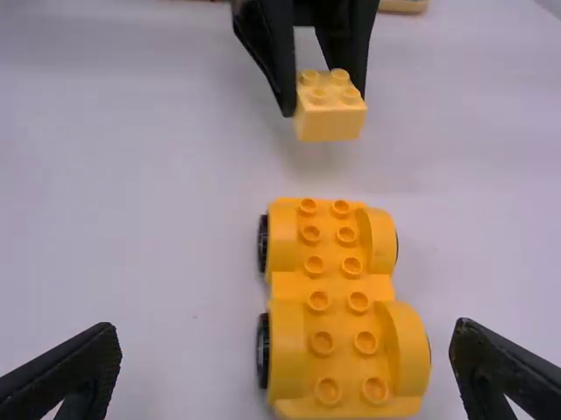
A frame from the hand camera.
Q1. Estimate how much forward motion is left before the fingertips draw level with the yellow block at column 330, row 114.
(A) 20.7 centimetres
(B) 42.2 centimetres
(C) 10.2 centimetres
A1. C

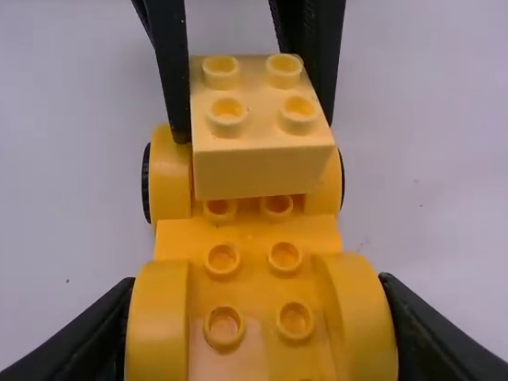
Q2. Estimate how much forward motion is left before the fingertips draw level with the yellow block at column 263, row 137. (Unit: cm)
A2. 0.7 centimetres.

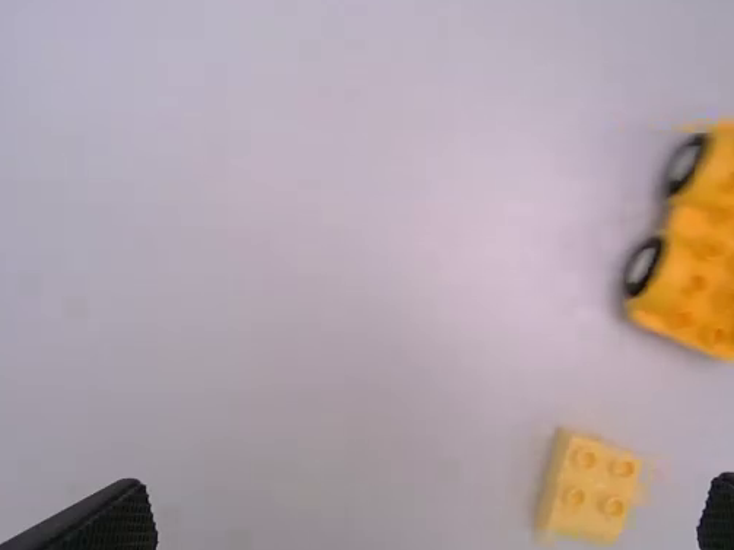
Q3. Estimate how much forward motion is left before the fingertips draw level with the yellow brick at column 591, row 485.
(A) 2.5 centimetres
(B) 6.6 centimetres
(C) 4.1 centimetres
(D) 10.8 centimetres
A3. D

